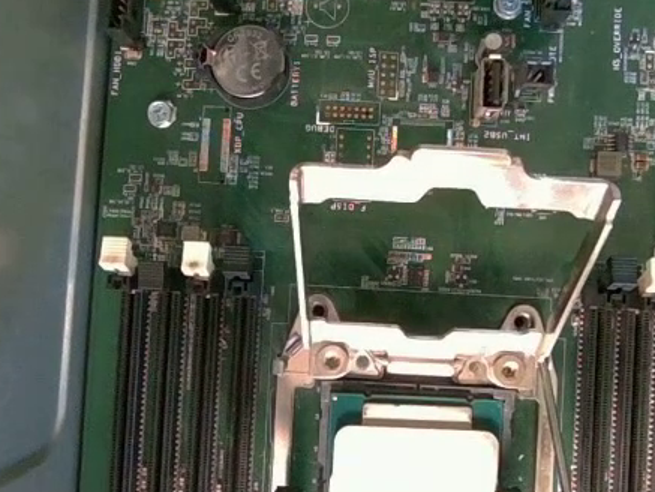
distance camera the round coin battery located at (245,59)
I need it in centimeters. Answer in JSON.
Answer: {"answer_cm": 16.2}
What distance separates the surface at (466,209) from the camera? I need it in centimeters. Answer in JSON.
Answer: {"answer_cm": 16.1}
depth from camera for the surface at (134,255)
I need it in centimeters. Answer in JSON.
Answer: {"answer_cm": 16.7}
Could you estimate how far the surface at (487,213) is from the camera? I need it in centimeters. Answer in JSON.
Answer: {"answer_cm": 16.0}
Find which of the surface at (2,24) and the surface at (504,126) lies farther from the camera. Answer in JSON.
Answer: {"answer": "surface at (504,126)"}
Has the surface at (484,71) got more than 10cm of space between it and the camera? Answer in JSON.
Answer: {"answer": true}
Estimate the distance from the camera to the surface at (610,152). I need it in centimeters. Answer in JSON.
Answer: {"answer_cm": 15.8}
Can you estimate how far the surface at (610,152) is from the surface at (466,209)? I need it in centimeters. Answer in JSON.
Answer: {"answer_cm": 4.3}
